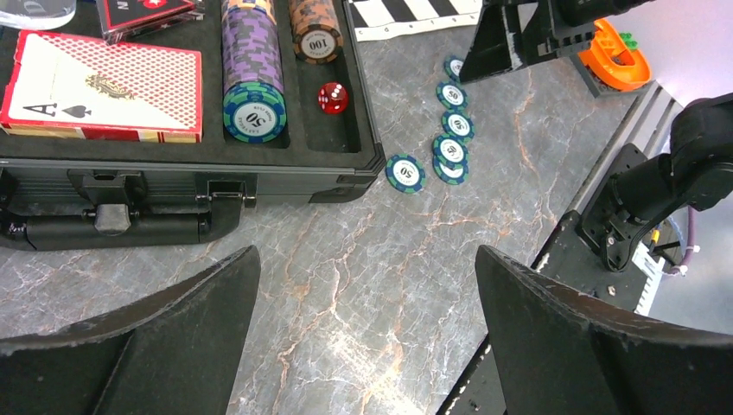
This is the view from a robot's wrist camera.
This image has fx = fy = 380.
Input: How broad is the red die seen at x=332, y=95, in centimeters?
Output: My estimate is 2.3 centimeters.
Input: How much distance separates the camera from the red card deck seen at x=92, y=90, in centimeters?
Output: Estimated at 20.3 centimeters.
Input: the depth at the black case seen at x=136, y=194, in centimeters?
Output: Approximately 21.4 centimeters.
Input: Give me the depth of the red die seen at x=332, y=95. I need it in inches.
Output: Its depth is about 11.2 inches.
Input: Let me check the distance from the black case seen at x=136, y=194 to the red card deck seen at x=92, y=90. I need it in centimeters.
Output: That's roughly 6.0 centimeters.
